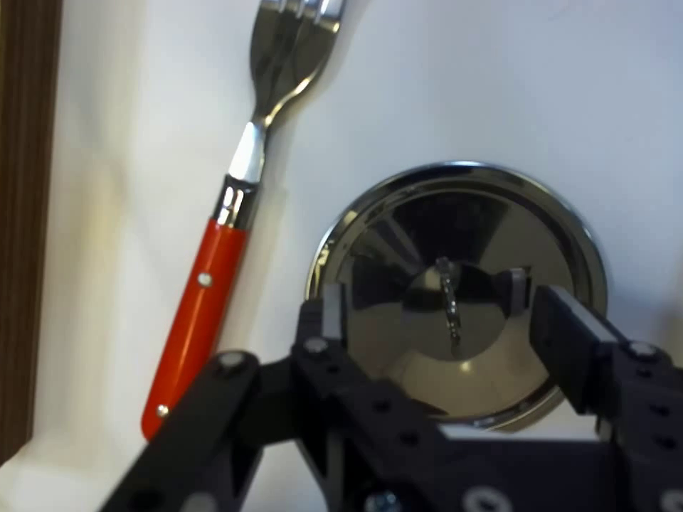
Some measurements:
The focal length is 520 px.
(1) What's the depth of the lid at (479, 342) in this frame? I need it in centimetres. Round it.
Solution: It's 18 cm away.
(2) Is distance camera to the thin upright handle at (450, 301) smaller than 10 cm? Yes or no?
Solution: No
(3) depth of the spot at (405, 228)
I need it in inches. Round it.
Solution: Roughly 7 in from the viewpoint.
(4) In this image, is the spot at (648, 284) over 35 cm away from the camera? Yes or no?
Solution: No
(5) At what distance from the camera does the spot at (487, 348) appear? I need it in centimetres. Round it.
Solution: That's 18 cm.
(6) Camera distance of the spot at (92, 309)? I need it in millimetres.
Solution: That's 194 mm.
